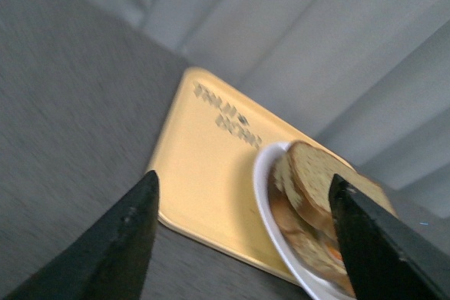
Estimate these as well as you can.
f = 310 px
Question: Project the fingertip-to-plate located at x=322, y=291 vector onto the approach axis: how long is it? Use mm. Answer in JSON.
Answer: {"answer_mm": 75}

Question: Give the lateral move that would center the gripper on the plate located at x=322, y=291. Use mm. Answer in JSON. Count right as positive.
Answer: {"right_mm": 82}

